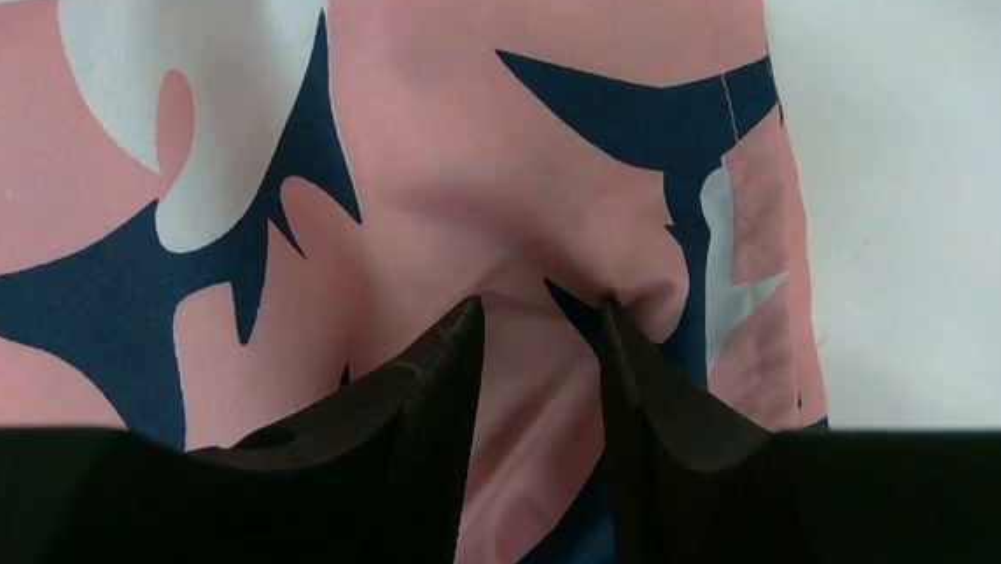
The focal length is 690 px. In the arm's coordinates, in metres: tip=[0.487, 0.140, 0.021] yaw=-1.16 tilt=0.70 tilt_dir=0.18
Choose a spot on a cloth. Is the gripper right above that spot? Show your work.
Cloth: pixel (343, 72)
Going straight down, the gripper lands at: (538, 310)
Gap right in the picture ≈ -0.039 m
Gap up in the picture ≈ 0.051 m
Picture right, in the arm's axes = (cos(yaw), sin(yaw)) = (cos(-1.16), sin(-1.16)) = (0.399, -0.917)
Picture up, in the arm's axes = (-sin(yaw), cos(yaw)) = (0.917, 0.399)
Move = gap right · picture right + gap up · picture up = -0.039 · (0.399, -0.917) + 0.051 · (0.917, 0.399) = (0.031, 0.056) m
Target = tip + move = (0.487, 0.140) + (0.031, 0.056) = (0.518, 0.196) m
Length of the move = √(0.031² + 0.056²) = 0.064 m
Lined up (within 0.02 m)? 0.064 ≥ 0.02, so no
